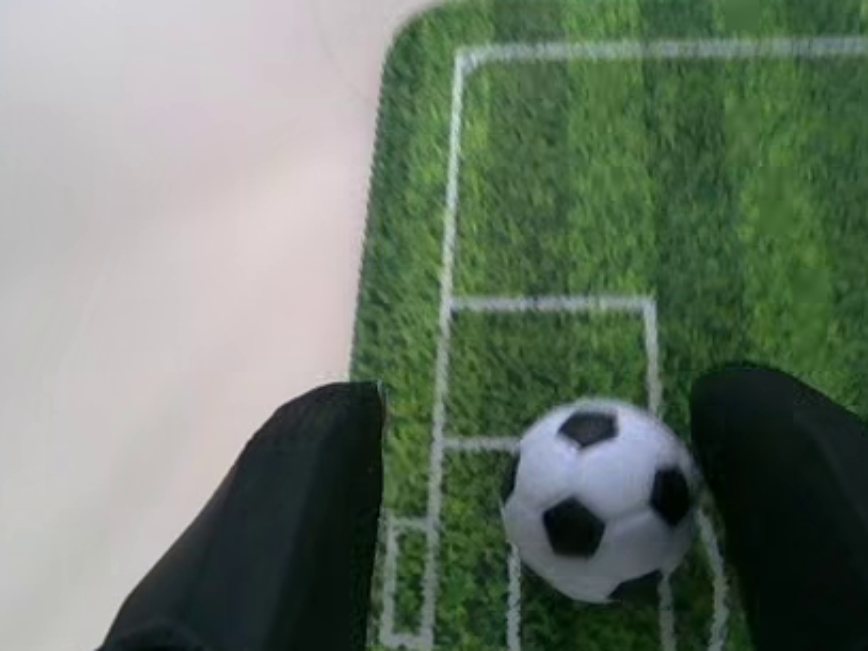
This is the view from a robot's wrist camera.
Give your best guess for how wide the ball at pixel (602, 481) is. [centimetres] 2.3 cm
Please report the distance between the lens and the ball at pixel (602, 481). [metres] It's about 0.094 m away.
